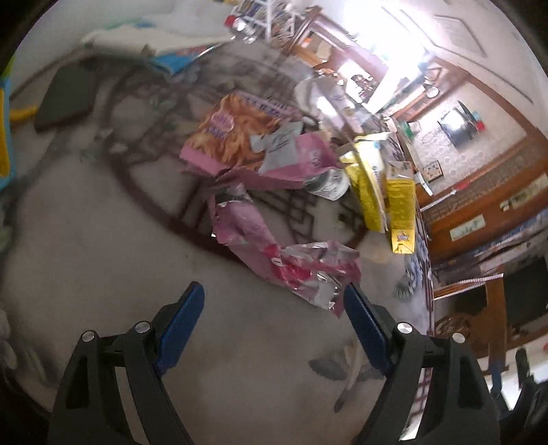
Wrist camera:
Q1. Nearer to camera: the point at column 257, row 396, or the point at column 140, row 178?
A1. the point at column 257, row 396

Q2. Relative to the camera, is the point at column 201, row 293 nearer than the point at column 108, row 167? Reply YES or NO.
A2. YES

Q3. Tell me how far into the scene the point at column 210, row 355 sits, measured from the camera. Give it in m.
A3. 0.13 meters

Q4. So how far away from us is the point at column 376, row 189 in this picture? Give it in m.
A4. 0.24 meters

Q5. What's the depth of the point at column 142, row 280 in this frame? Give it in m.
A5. 0.12 meters

